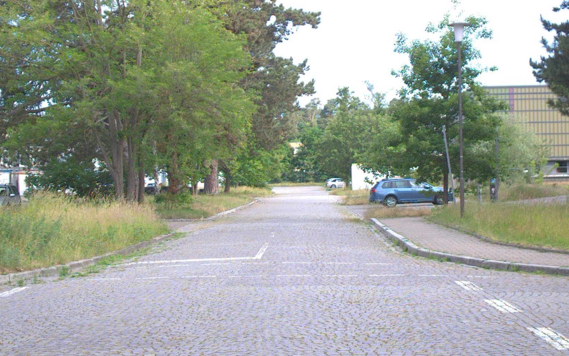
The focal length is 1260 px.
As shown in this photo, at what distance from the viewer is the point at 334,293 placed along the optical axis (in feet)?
53.2

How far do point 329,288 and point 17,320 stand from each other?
4.72 m

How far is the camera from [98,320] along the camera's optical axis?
44.0 ft

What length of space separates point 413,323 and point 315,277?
6418 mm

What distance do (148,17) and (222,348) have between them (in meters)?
39.6

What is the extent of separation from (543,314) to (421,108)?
3098 cm

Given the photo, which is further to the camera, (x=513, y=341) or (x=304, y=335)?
(x=304, y=335)

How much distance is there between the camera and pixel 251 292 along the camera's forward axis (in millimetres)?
16408

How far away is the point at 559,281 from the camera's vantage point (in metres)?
18.8

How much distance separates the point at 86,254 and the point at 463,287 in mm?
8236

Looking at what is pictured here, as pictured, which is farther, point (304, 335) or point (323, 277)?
point (323, 277)

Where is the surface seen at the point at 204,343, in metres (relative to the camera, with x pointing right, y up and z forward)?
(-0.70, -1.46, 11.17)

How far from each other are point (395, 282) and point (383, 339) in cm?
646

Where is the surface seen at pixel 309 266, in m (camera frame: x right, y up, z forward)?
(0.42, -1.47, 21.15)

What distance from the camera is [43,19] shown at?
47.5 metres

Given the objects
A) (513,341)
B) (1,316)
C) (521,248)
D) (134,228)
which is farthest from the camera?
(134,228)

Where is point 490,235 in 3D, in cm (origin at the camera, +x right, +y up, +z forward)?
(447, -125, 2752)

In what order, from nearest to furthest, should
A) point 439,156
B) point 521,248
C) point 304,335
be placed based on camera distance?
point 304,335 < point 521,248 < point 439,156

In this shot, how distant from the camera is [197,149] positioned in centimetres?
4898

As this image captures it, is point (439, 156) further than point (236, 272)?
Yes

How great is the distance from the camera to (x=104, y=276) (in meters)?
20.4

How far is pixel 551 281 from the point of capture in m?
18.7

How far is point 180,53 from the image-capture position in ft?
161
